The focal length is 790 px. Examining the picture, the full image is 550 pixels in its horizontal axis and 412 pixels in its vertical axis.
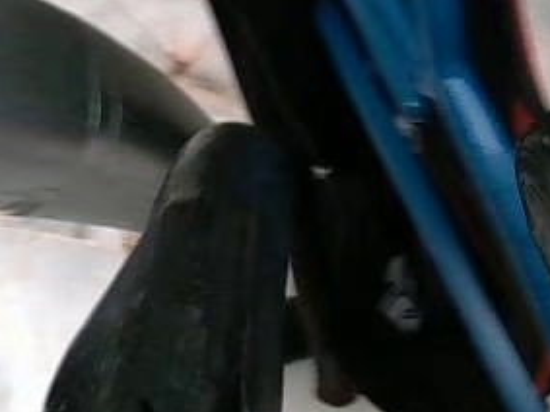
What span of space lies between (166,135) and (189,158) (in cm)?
30.3

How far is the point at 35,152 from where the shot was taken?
0.327 metres

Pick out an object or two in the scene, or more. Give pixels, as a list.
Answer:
- blue hanger wires (389,4)

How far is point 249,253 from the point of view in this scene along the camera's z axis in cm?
7.0

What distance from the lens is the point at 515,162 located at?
0.117 m

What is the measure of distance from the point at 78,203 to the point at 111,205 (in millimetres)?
20

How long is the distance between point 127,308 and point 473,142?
7.9 cm

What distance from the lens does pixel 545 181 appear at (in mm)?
94

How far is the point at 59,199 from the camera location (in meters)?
0.363

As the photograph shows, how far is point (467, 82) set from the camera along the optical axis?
0.126 meters

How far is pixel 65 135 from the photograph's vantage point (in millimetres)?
330

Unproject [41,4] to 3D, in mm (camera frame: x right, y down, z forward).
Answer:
(-95, -83, 333)

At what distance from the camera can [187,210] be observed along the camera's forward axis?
0.073 meters

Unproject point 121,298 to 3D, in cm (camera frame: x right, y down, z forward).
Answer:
(-1.3, 0.8, 6.7)
